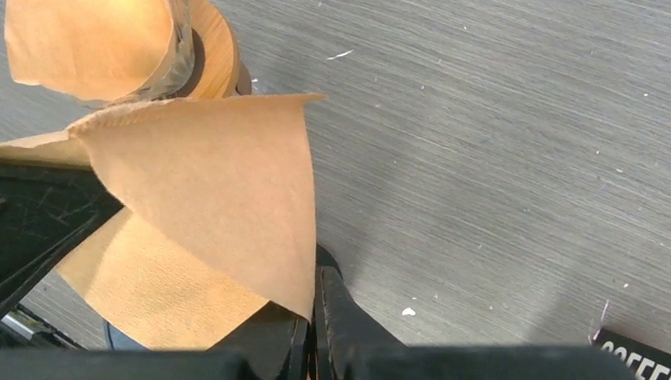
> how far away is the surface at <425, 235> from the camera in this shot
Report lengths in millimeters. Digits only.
406
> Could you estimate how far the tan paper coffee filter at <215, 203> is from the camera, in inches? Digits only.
4.0
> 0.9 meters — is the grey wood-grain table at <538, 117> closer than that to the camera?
yep
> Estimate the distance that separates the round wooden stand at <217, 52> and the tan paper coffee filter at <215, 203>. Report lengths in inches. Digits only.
9.1
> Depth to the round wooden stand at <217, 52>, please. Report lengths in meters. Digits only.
0.307
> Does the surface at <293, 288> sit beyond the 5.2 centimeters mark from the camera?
yep
